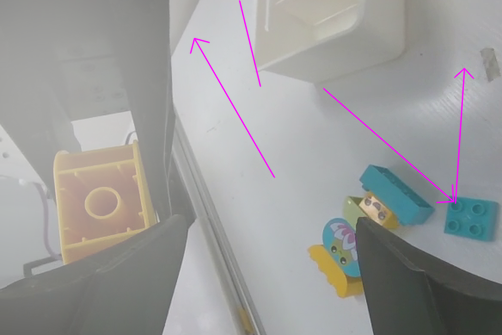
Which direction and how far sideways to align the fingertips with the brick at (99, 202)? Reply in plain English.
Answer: It comes to 6.9 cm to the left.
